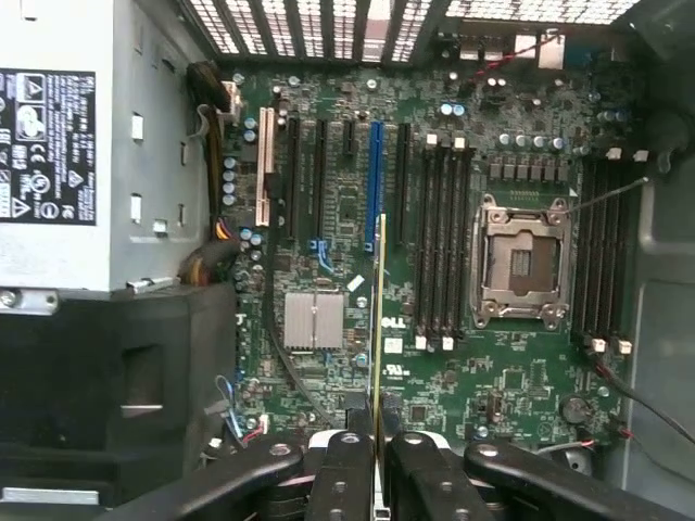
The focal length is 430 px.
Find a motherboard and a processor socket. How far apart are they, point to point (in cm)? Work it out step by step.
Motherboard: pixel (474, 163), depth ≈ 32.8 cm
Processor socket: pixel (519, 263), depth ≈ 33.0 cm
Gap across the image ≈ 8.5 cm
Depth gap = 33.0 − 32.8 = 0.2 cm
Total distance = √(gap across the image² + depth gap²) = √(8.5² + 0.2²) = 8.5 cm
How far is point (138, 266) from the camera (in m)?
0.21
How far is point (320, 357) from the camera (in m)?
0.34
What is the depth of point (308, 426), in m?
0.34
